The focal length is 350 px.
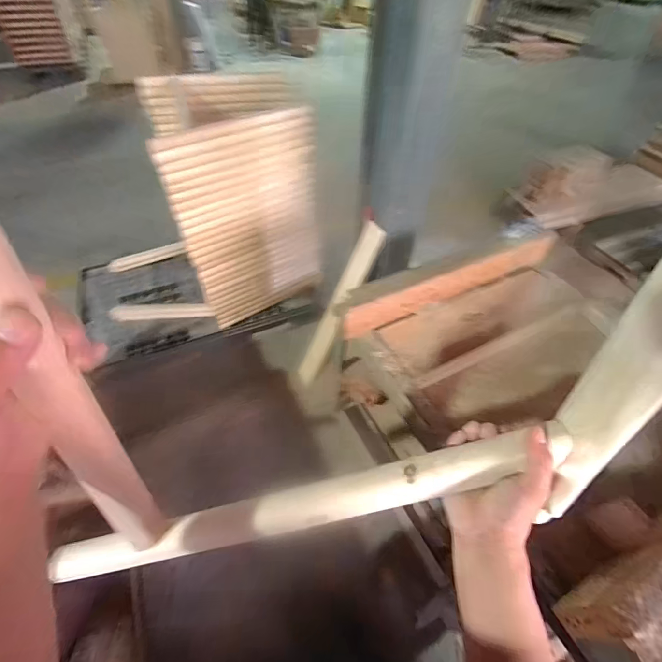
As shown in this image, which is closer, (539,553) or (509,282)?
(539,553)

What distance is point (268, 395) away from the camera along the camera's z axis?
5.437 feet

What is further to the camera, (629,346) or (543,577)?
(543,577)

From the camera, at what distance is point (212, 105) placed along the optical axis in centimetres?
141.0

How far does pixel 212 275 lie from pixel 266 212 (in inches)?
14.15

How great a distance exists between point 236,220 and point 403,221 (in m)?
0.680

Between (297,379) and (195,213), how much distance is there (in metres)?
0.824

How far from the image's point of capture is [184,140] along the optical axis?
44.04 inches

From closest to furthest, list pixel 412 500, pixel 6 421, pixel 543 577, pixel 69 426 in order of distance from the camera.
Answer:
pixel 6 421
pixel 69 426
pixel 412 500
pixel 543 577

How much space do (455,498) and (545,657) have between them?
0.138 m

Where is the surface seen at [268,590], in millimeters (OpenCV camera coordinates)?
(-238, 989, 1325)

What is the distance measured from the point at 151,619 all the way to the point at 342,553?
681 millimetres

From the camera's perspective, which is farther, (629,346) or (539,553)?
(539,553)

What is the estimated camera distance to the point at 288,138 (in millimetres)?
1382

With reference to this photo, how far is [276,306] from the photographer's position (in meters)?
1.834

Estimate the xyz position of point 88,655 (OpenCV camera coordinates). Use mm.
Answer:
(-701, 937, 1005)

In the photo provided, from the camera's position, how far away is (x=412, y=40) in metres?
0.840

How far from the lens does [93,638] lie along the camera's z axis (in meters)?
1.043

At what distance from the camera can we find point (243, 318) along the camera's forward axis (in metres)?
1.756

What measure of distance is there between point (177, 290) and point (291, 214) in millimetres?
811

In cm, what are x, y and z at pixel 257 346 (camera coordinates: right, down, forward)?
(-36.9, 7.9, 175.2)

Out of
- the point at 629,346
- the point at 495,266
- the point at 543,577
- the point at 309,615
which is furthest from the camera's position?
the point at 309,615

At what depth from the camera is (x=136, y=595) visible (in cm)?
110.7
